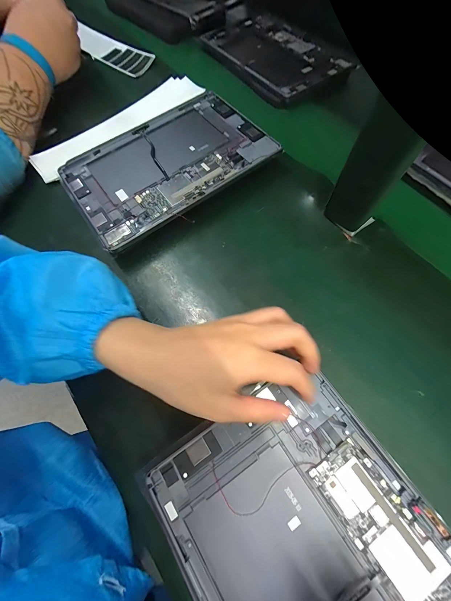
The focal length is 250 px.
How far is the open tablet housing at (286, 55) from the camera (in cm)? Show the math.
Edges: (199, 38), (356, 67)
Actual size: about 29.9 cm
Size in the image = sqrt((356 - 199)^2 + (67 - 38)^2) = 160 px
Distance from the camera = focal length * actual size / size in the image = 250 * 29.9 / 160 = 46.7 cm
